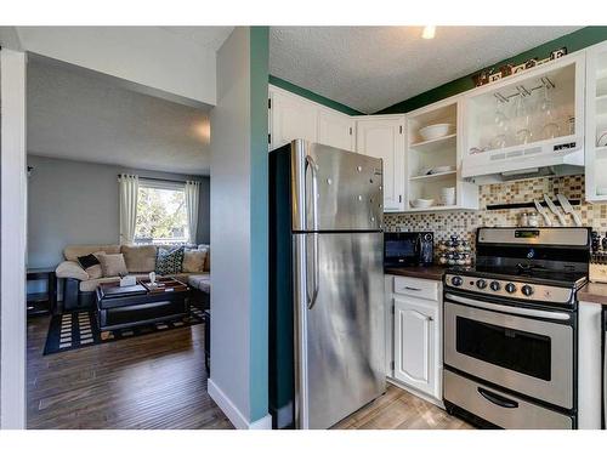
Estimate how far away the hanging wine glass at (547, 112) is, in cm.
195.9
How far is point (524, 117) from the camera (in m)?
2.08
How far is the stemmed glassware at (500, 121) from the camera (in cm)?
215.6
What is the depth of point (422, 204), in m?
2.36
